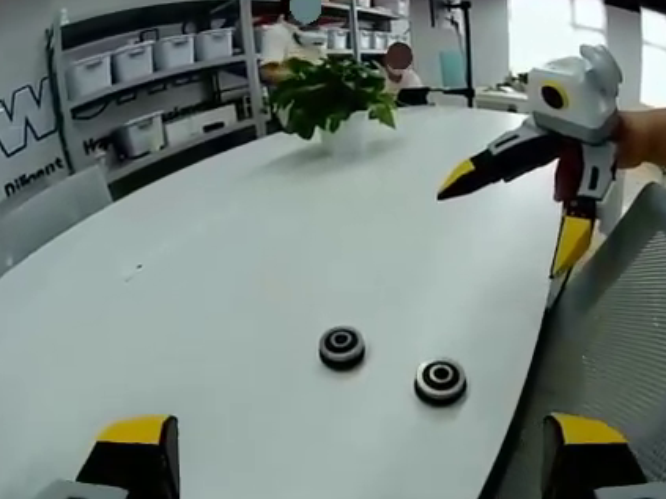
Input: Depth comparison between pixel (556, 348) and pixel (211, 476): which is farther?
Output: pixel (556, 348)
Input: How far is pixel (140, 62) from me, looking through this camera (cm)?
Output: approximately 167.8 cm
Input: Who's closer to the camera, pixel (588, 33) or pixel (364, 372)?
Output: pixel (364, 372)
Input: Figure out whether pixel (492, 60) or pixel (468, 140) is nearer the camera.
Output: pixel (468, 140)
Input: In the actual world, pixel (211, 476) is how far from pixel (364, 372) (cm)?
Output: approximately 16.7 cm
Input: I need the actual distance from pixel (468, 140) to pixel (140, 62), not the on-screen one. (in cm)
Output: approximately 206.3 cm
